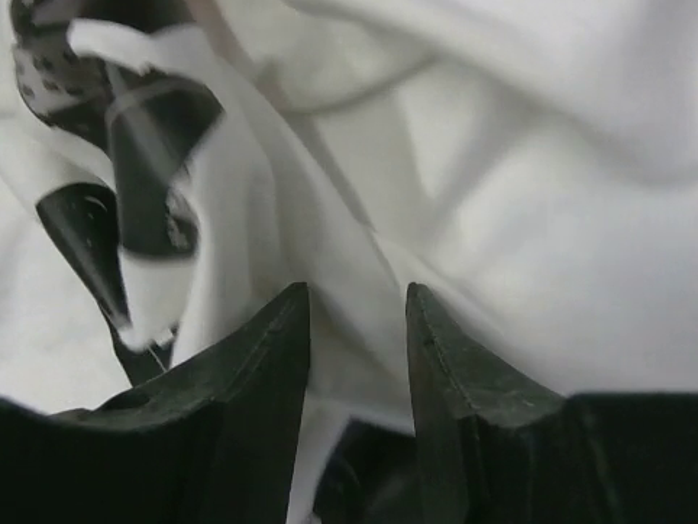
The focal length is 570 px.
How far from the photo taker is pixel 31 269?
8.85 inches

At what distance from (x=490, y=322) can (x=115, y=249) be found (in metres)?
0.100

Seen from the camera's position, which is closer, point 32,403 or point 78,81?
point 78,81

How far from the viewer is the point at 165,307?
0.140 m

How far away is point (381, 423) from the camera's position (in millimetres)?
169

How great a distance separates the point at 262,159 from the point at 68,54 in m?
0.048

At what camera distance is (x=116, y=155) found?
12.4 cm

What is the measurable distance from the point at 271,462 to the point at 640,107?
4.17 inches

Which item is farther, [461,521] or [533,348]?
[533,348]

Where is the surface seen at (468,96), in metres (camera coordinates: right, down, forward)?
(0.031, -0.043, 0.143)

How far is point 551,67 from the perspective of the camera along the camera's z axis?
0.387 ft

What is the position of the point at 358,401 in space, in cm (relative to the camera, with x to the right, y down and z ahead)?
(0.3, 3.9, 16.5)

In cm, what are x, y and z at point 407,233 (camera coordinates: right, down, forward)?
(1.7, -0.8, 16.0)

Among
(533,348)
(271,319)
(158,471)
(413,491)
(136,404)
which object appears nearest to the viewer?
(158,471)

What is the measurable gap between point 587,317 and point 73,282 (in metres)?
0.179

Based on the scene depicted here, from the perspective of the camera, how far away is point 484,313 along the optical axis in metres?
0.151

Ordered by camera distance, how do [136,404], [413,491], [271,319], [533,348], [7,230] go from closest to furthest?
[136,404], [271,319], [533,348], [413,491], [7,230]

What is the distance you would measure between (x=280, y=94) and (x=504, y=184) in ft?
0.227

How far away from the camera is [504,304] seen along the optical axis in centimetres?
14.9

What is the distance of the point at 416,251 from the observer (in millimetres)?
159

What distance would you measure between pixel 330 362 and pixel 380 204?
0.047m

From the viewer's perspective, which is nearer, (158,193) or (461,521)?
(461,521)

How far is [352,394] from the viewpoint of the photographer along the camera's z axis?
0.165 meters
